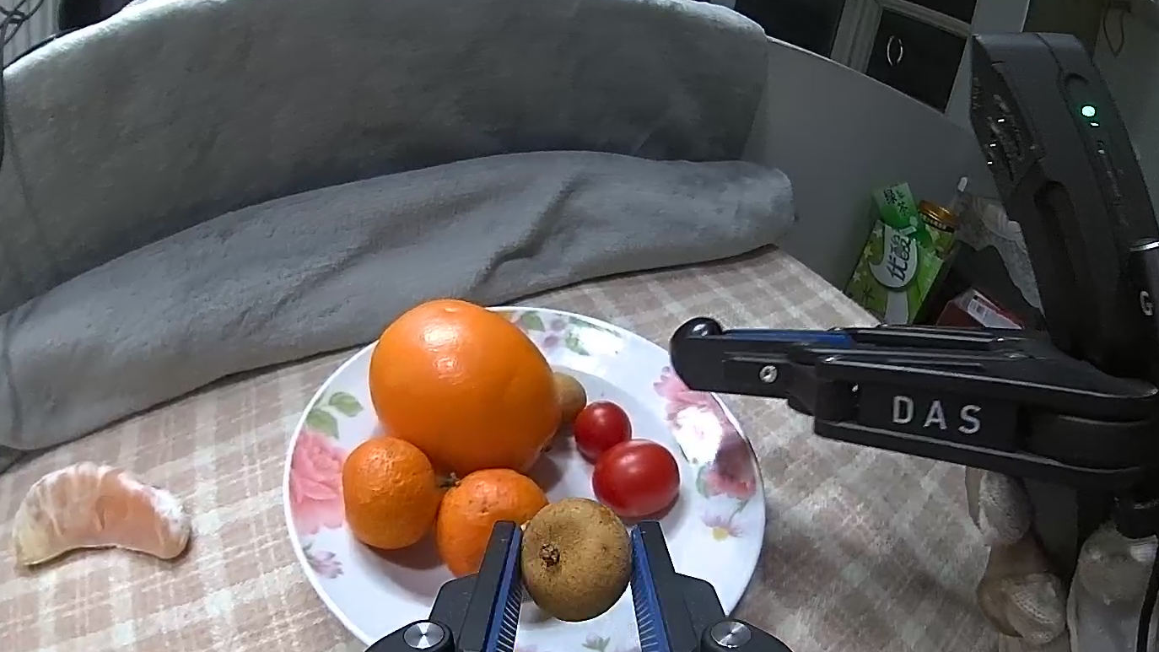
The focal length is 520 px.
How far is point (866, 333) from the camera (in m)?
0.160
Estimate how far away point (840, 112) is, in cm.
45.2
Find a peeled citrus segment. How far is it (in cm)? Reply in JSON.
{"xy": [139, 521], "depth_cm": 15.2}
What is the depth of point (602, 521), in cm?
11.4
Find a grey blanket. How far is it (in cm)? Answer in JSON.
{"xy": [303, 274], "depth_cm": 23.7}
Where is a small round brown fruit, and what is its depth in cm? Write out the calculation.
Pixel: (575, 544)
Endpoints: (576, 498), (576, 621)
Apparent size = 621 - 498 = 123 px
Physical size ~ 2.8 cm
Distance = focal length * physical size / apparent size = 520 * 2.8 / 123 = 11.8 cm
